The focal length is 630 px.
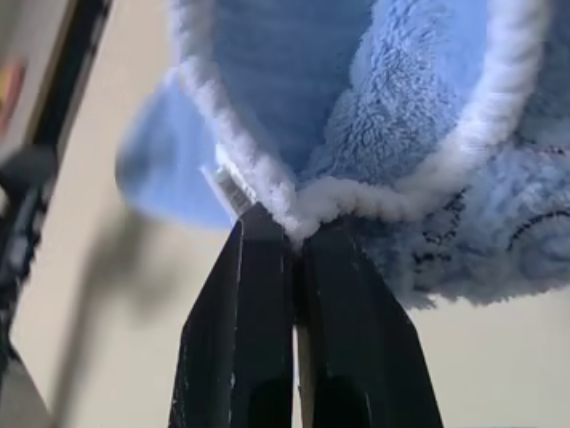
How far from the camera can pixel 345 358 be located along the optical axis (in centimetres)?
8.7

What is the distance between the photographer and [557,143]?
12.4cm

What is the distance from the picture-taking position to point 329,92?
5.67 inches

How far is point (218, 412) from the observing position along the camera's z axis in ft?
0.258

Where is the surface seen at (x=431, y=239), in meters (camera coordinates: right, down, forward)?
(0.029, 0.005, 0.132)

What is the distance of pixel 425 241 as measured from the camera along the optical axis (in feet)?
0.432

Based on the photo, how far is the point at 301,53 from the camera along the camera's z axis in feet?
0.462

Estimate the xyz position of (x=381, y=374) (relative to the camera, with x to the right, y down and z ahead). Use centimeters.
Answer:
(1.2, 2.0, 8.4)

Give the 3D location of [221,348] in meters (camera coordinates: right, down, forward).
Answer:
(-0.009, 0.018, 0.085)

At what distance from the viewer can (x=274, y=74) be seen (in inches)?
5.48

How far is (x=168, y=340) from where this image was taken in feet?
1.233

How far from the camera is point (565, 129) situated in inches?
4.89
